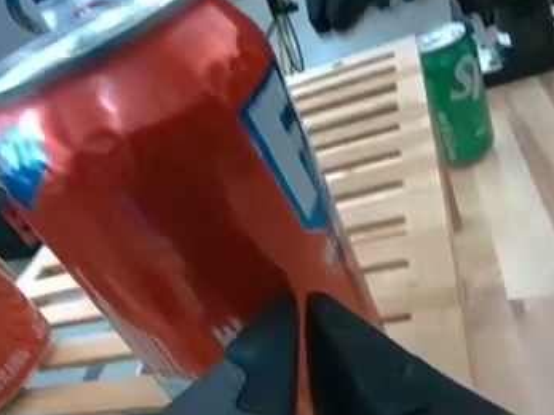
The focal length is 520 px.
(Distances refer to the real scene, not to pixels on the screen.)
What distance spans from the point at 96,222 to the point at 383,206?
0.514 feet

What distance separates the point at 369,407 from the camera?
0.063 meters

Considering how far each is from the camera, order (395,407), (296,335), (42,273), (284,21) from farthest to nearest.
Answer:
(284,21) → (42,273) → (296,335) → (395,407)

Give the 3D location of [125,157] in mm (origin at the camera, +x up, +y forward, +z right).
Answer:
(8, 86, -26)

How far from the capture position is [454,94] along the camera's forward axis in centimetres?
47.0

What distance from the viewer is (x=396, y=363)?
0.072 metres

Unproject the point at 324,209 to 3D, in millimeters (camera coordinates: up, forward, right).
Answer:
(-1, 116, 10)

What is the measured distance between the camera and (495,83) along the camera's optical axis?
0.611 metres

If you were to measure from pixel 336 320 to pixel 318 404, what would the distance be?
1.5 centimetres

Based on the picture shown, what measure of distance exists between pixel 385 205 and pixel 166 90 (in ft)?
0.511

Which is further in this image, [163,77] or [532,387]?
[532,387]

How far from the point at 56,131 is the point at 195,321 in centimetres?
4.5

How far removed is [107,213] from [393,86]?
10.60 inches

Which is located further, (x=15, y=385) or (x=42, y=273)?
(x=42, y=273)

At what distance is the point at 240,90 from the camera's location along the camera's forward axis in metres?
0.092

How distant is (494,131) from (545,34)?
136 millimetres

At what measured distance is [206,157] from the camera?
3.57 inches

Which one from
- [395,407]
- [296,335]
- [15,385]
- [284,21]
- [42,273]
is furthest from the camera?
[284,21]

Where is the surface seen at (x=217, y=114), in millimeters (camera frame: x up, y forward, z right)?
(16, 90, -10)

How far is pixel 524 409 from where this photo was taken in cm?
30.5

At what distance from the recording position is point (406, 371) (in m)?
0.070

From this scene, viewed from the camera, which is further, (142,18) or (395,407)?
(142,18)

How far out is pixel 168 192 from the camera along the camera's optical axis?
9.1cm
